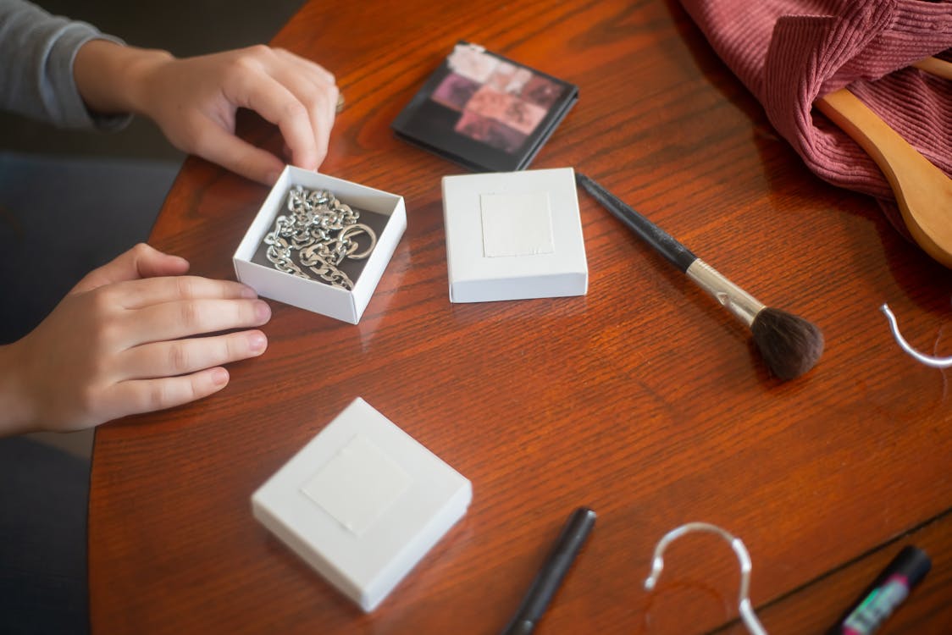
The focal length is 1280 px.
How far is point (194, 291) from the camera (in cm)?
75.1
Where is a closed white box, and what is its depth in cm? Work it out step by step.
Position in the image: (362, 503)
Opposite edges: (253, 512), (470, 494)
Size in the image = √((470 - 253)² + (512 - 494)²) = 218 px
Real size ≈ 11.5 cm
Distance from the camera = focal length × real size / size in the image = 1280 × 11.5 / 218 = 67.5 cm
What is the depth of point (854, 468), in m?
0.694
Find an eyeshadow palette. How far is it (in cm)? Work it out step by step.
Position in the image: (484, 110)
Opposite edges: (397, 116), (574, 103)
Size in the image = √((574 - 397)² + (116 - 103)²) = 177 px
Real size ≈ 11.6 cm
Distance from the camera = focal length × real size / size in the image = 1280 × 11.6 / 177 = 83.9 cm
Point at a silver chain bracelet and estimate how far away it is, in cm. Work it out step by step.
Position in the image: (317, 236)
Opposite edges: (274, 223), (369, 252)
Size in the image = √((369 - 274)² + (252 - 223)²) = 99 px
Real size ≈ 6.0 cm
Distance from the camera = focal length × real size / size in the image = 1280 × 6.0 / 99 = 77.6 cm
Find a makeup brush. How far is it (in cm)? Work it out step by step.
Position in the image: (764, 321)
Opposite edges: (575, 174), (815, 362)
Size in the image = √((815 - 575)² + (362 - 174)²) = 305 px
Real size ≈ 17.4 cm
Distance from the camera = focal length × real size / size in the image = 1280 × 17.4 / 305 = 73.0 cm
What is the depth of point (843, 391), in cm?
71.9
